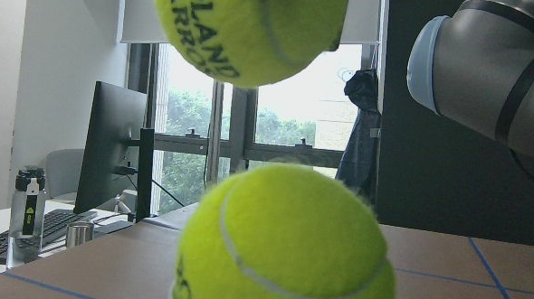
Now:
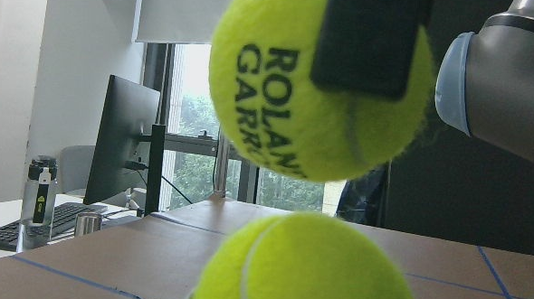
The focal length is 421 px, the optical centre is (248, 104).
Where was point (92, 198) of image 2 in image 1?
[83, 207]
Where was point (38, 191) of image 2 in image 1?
[26, 203]
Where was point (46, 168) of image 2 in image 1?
[34, 179]
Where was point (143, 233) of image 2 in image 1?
[136, 241]
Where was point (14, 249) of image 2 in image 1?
[4, 262]
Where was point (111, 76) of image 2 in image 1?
[97, 82]
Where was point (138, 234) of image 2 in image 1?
[131, 242]
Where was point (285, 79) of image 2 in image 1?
moved
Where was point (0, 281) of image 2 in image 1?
out of view
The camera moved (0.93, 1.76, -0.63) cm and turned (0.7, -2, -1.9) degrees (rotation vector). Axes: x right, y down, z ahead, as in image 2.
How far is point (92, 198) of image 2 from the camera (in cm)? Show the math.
Same point in image 1: (83, 207)
Lens distortion: small
With the camera's turn undone = (83, 207) rotated by (-0.7, 2, 1.9) degrees = (96, 206)
Shift in y = 206 - 198 = 8 px, too small to triangulate
Depth by eye ≈ 101.8 cm
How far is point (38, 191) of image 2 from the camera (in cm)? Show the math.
Same point in image 1: (26, 203)
Lens distortion: small
With the camera's turn undone = (26, 203) rotated by (-0.7, 2, 1.9) degrees = (41, 200)
Shift in y = 200 - 191 = 9 px, too small to triangulate
Depth by eye ≈ 95.8 cm
